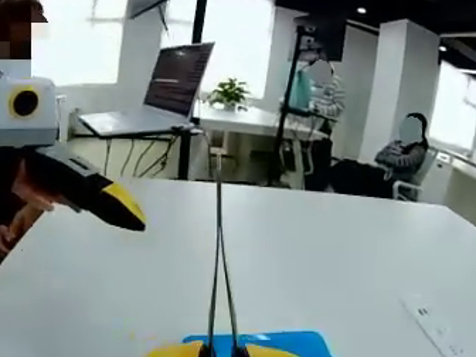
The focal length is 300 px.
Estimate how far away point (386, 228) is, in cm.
61.2
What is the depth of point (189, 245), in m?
0.451
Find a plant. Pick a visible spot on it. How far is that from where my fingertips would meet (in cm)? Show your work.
Where the fingertips would meet: at (235, 346), depth: about 12.5 cm
Plant: at (230, 91), depth: about 299.0 cm
Ahead = object depth - fingertip depth = 299.0 - 12.5 = 286.5 cm
Right of the fingertips: about 3.1 cm
Down from the fingertips: about -131.5 cm
Distance = sqrt(ahead^2 + right^2 + down^2) = sqrt(286.5^2 + 3.1^2 + (-131.5)^2) = 315.3 cm
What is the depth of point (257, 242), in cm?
48.5
